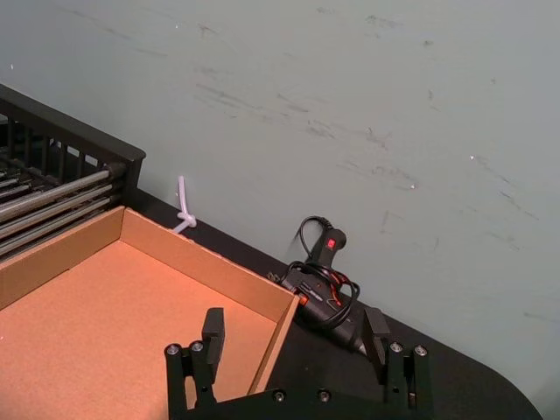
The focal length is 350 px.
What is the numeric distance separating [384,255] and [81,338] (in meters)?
0.314

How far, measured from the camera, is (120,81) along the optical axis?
0.431m

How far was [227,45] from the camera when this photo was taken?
1.229ft

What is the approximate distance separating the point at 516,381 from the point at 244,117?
45.7 centimetres

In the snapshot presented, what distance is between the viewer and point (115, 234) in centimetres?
35.1

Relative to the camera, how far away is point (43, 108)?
363 millimetres

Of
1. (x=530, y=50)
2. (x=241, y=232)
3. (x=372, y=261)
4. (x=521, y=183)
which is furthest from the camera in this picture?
(x=241, y=232)

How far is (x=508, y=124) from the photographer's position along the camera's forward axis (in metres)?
0.326

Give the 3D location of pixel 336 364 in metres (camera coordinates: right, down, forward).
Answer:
(0.051, 0.139, 0.320)

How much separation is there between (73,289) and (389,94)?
0.344m

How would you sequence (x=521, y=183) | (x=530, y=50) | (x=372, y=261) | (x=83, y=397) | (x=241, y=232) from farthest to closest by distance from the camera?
(x=241, y=232)
(x=372, y=261)
(x=521, y=183)
(x=530, y=50)
(x=83, y=397)

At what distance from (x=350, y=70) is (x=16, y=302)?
0.356 metres

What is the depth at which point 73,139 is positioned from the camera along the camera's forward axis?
34.4 centimetres

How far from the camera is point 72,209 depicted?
0.309 metres

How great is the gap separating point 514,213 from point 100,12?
52.0 centimetres

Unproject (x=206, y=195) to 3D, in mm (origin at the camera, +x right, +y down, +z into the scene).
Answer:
(-98, -25, 446)

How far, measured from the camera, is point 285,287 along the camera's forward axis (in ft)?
1.118

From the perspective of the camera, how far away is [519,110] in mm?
319

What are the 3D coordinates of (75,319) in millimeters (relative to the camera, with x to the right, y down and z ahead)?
(-160, 81, 265)

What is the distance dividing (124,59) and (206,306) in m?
0.317

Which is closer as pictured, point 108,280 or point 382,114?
point 108,280

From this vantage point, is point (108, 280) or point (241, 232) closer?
point (108, 280)

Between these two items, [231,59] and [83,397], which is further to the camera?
[231,59]
